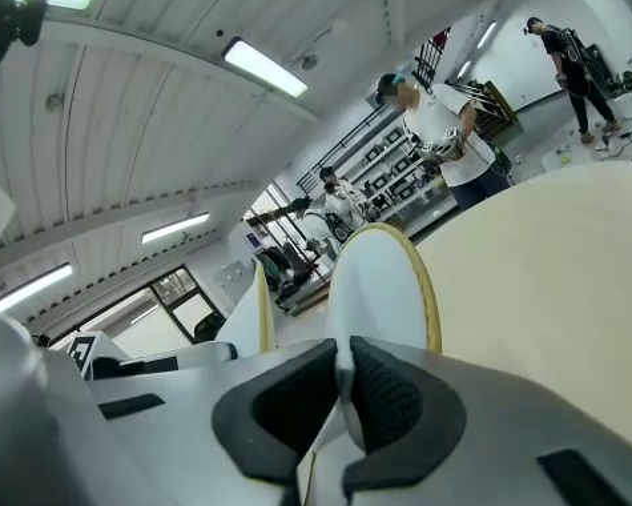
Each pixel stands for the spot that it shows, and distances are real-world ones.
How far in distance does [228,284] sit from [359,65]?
507.8 cm

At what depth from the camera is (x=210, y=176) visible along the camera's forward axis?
10.040ft

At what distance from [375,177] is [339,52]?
6.552 feet

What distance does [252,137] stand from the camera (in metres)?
2.871

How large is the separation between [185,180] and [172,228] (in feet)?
2.444

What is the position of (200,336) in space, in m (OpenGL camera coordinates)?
(-1.035, -0.740, -1.650)

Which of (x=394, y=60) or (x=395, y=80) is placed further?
(x=394, y=60)

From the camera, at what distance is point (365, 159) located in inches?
119.21

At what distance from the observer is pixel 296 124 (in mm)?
3302

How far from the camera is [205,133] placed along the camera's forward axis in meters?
2.148

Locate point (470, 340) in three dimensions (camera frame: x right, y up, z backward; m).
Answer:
(0.280, -0.170, -0.297)

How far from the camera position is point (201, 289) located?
454.8 centimetres

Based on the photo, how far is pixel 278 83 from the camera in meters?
1.674

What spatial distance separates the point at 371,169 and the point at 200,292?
4552 millimetres

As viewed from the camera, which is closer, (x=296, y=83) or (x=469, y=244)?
(x=469, y=244)

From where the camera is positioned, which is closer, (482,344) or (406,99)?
(482,344)

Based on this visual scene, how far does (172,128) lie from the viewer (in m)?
1.718
